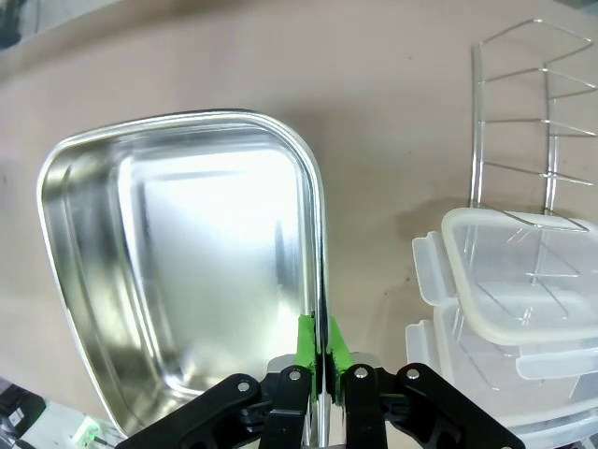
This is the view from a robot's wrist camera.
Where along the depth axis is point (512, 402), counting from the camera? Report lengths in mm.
325 millimeters
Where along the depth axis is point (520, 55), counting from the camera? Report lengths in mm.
229 millimeters
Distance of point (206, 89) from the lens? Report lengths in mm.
299 millimeters
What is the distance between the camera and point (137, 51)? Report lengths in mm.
300 millimeters
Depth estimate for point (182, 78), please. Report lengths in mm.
300 millimeters
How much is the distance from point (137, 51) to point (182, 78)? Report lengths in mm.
69 millimeters
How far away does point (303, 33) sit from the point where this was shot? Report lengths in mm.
267 millimeters
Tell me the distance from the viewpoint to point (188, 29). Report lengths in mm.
285 millimeters
